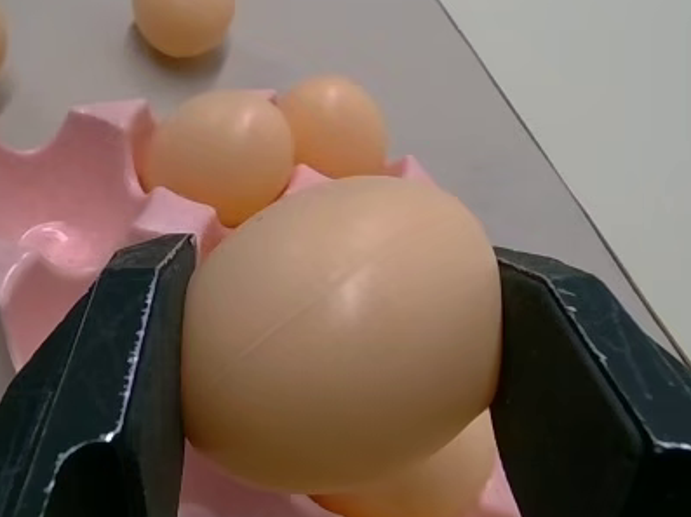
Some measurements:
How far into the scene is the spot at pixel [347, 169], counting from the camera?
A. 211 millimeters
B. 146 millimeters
A. 211 millimeters
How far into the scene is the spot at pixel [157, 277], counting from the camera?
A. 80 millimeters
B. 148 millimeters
A. 80 millimeters
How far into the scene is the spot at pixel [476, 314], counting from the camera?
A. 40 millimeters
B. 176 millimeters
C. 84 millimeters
C. 84 millimeters
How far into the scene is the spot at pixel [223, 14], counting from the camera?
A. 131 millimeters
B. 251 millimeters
B. 251 millimeters
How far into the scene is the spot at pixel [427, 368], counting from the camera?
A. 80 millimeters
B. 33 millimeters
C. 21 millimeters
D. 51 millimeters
A. 80 millimeters
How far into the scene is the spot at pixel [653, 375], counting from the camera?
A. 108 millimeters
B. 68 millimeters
B. 68 millimeters
